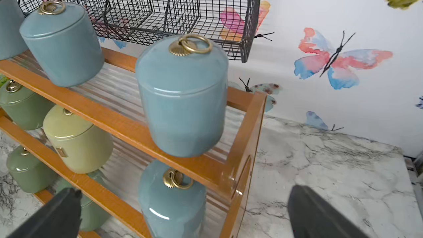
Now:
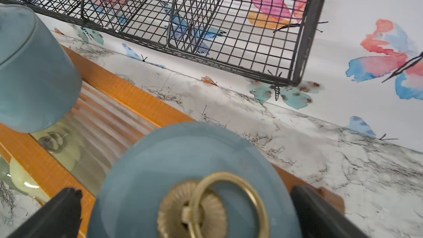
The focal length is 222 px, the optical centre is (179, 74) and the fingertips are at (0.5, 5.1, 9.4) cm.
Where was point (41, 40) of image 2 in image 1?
[86, 23]
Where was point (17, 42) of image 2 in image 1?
[75, 18]
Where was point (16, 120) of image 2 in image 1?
[60, 75]
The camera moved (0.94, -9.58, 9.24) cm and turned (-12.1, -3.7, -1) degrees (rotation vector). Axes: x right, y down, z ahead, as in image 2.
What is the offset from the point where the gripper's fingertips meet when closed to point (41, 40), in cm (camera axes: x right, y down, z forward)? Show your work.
In image 1: (86, 23)
Lens distortion: small
With the camera's turn undone = (86, 23) rotated by (12.1, 3.7, 1) degrees = (98, -29)
Shift in y = -29 - 40 = -69 px
Pixels from centre = -29 - 74 = -103 px
Depth = (focal length * move down - pixels from centre * move ahead) / shift = (222 * (-9.58) - (-103) * 9.24) / (-69) = (-2126.76 - (-951.72)) / (-69) = -1175.04 / (-69) = 17.0 cm
Right of the camera: about -10.5 cm
Down from the camera: about -2.4 cm
Offset = (right, down, depth) - fingertips = (-10.5, -2.4, 17.0) - (0.5, 5.1, 9.4) = (-11.0, -7.5, 7.6) cm
Would closing now pinch that exact spot? no
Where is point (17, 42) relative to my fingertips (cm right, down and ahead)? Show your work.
In image 1: (75, 18)
Lens distortion: small
With the camera's turn undone = (75, 18) rotated by (12.1, 3.7, 1) degrees = (86, -35)
Shift in y = -35 - 42 = -77 px
Pixels from centre = -35 - 74 = -109 px
Depth = (focal length * move down - pixels from centre * move ahead) / shift = (222 * (-9.58) - (-109) * 9.24) / (-77) = (-2126.76 - (-1007.16)) / (-77) = -1119.6 / (-77) = 14.5 cm
Right of the camera = (x - centre x) * depth / focal length = (17 - 179) * 14.5 / 222 = -10.6 cm
Down from the camera = (y - centre y) * depth / focal length = (42 - 74) * 14.5 / 222 = -2.1 cm
Offset = (right, down, depth) - fingertips = (-10.6, -2.1, 14.5) - (0.5, 5.1, 9.4) = (-11.1, -7.2, 5.1) cm
Would closing now pinch that exact spot? no
